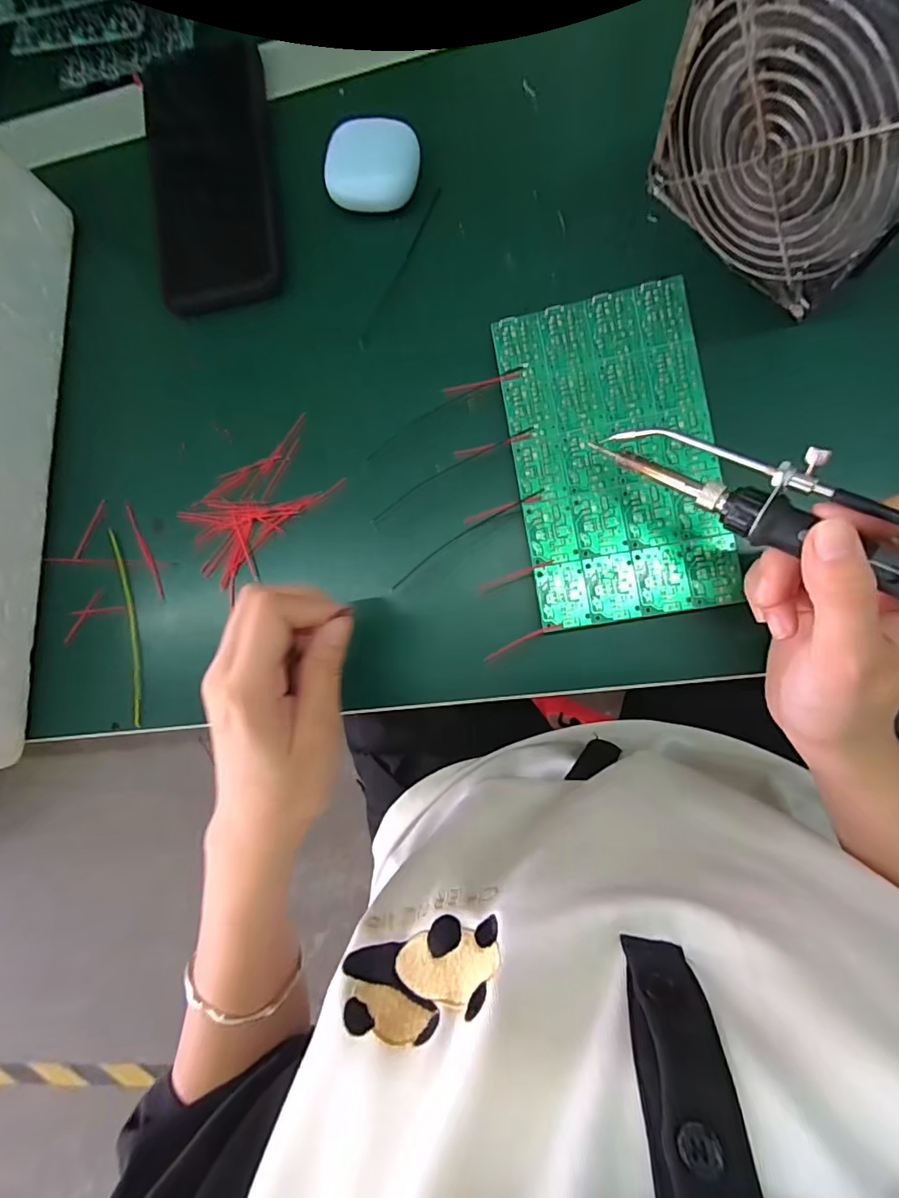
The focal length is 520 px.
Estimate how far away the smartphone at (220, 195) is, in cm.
32.7
